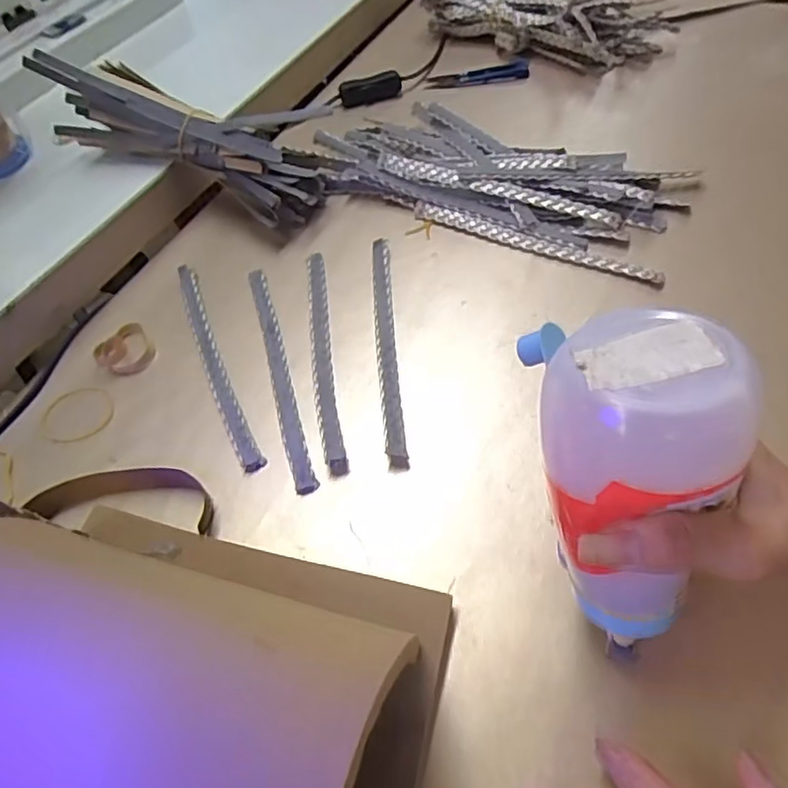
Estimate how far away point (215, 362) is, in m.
0.408
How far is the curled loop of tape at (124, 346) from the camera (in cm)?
42.1
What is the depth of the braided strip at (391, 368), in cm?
40.5
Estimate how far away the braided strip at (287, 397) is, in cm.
40.0
